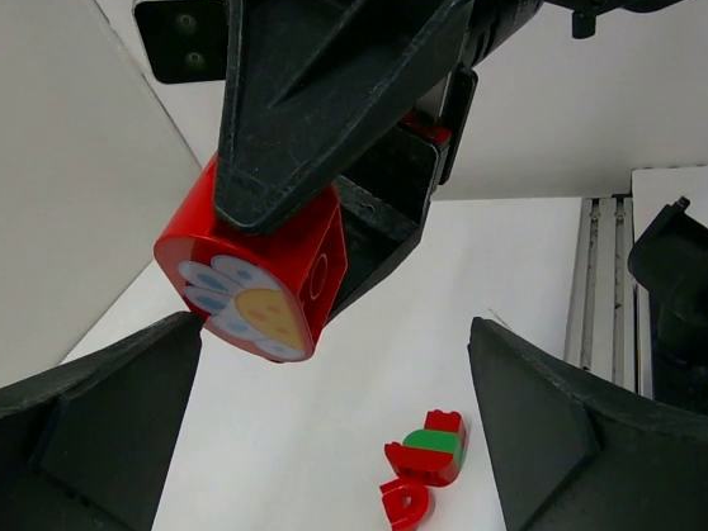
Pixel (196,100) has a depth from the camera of 33.6 in.
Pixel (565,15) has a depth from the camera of 22.4 in.
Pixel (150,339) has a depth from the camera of 4.7 in.
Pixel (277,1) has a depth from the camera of 5.6 in.
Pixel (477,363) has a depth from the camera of 5.5 in.
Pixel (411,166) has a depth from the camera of 7.1 in.
